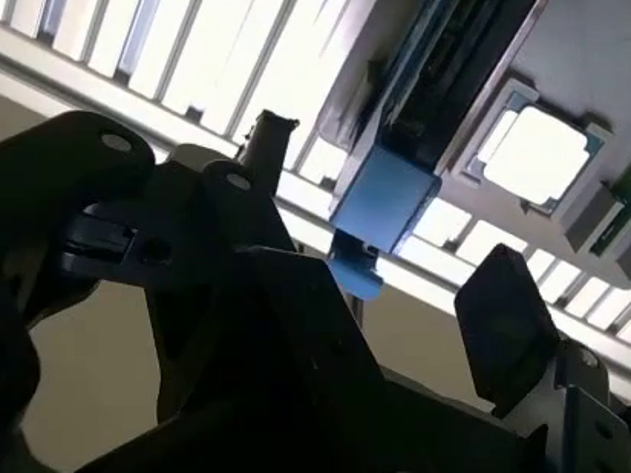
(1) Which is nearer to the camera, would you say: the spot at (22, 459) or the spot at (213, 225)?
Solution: the spot at (22, 459)
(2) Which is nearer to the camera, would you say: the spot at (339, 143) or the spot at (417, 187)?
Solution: the spot at (417, 187)
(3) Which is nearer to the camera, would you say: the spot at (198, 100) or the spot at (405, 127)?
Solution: the spot at (405, 127)
